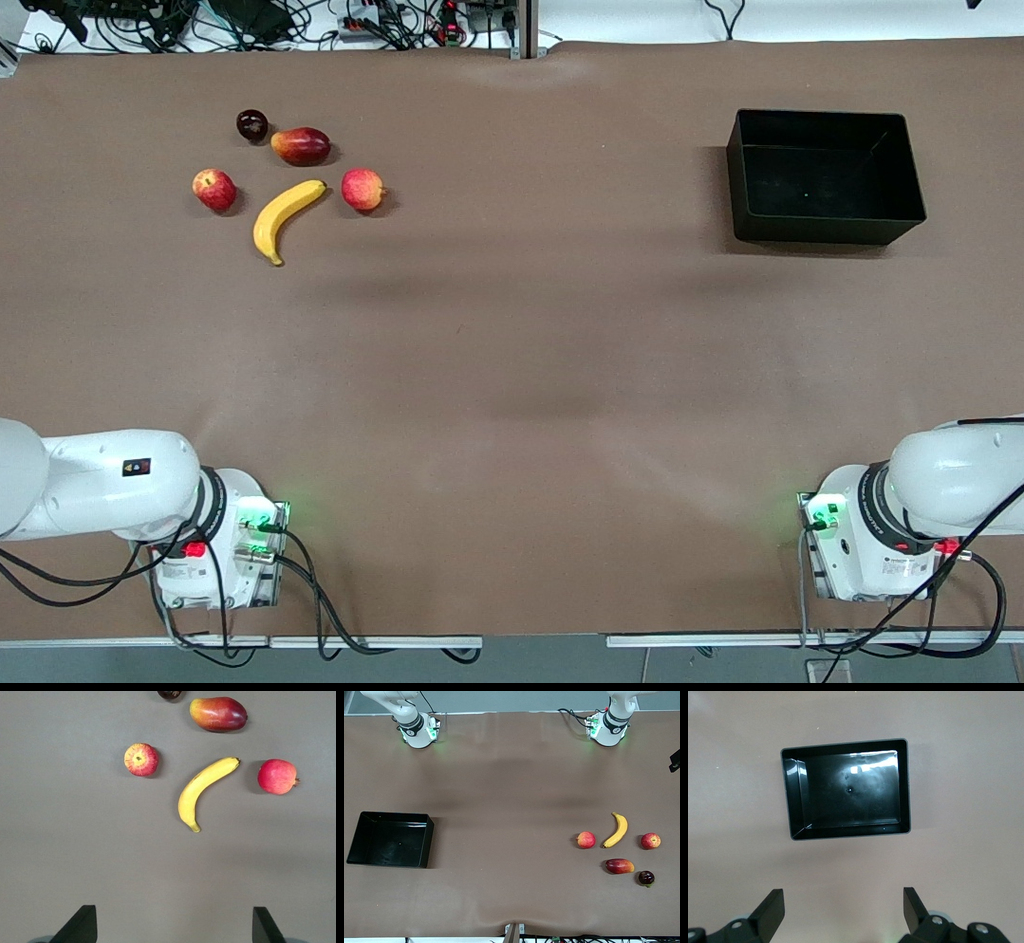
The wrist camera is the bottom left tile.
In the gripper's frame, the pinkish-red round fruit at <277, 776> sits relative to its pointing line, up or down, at 0.118 meters up.
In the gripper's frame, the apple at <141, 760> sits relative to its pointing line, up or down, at 0.153 meters up.
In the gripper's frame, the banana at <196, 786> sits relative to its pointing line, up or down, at 0.098 meters up.
